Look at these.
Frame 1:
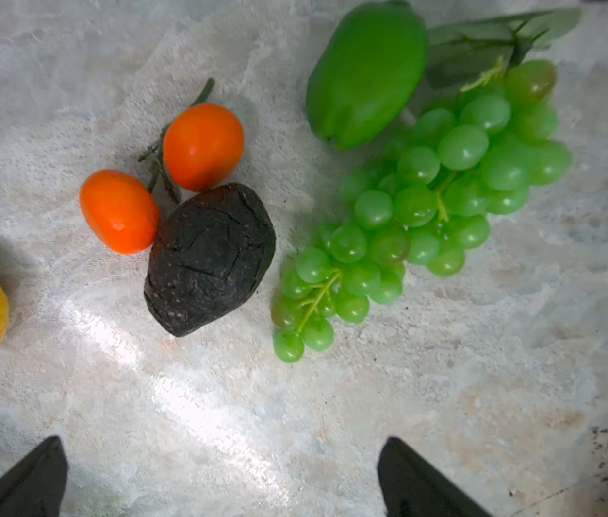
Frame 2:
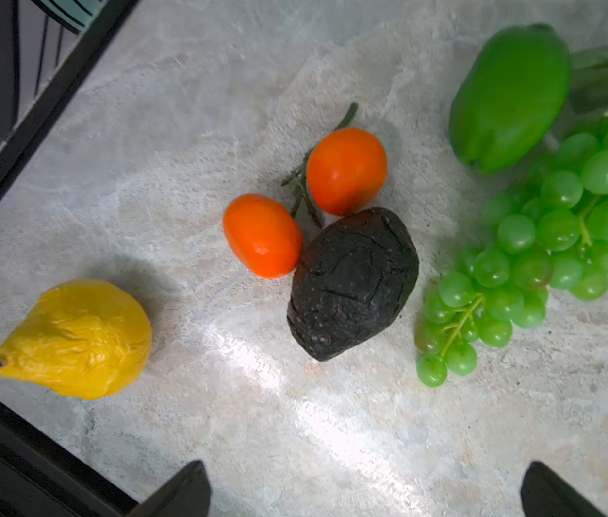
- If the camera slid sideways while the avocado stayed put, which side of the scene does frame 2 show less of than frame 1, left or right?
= right
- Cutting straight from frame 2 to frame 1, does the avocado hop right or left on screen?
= left
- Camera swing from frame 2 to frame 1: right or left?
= right
